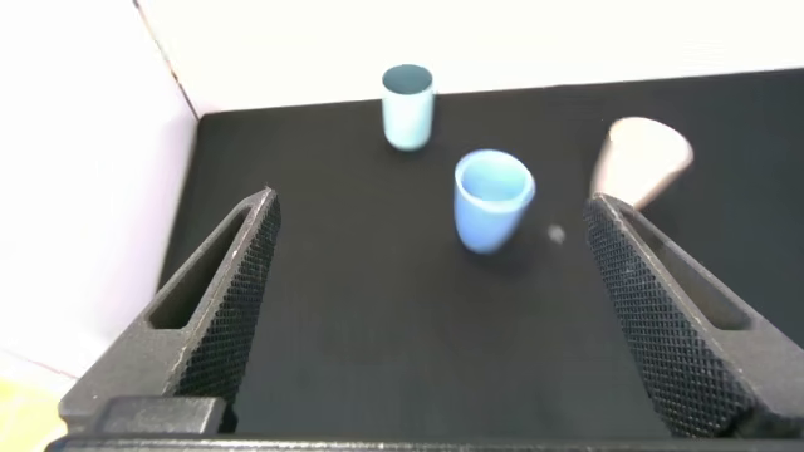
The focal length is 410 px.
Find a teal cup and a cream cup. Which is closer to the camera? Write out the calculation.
Teal cup: at (407, 107), depth: about 50.8 cm
Cream cup: at (643, 157), depth: about 42.7 cm
Compare the depths: 42.7 < 50.8
Closer to the camera: cream cup
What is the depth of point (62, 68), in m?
0.383
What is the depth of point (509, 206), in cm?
39.5
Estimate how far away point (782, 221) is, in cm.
49.6
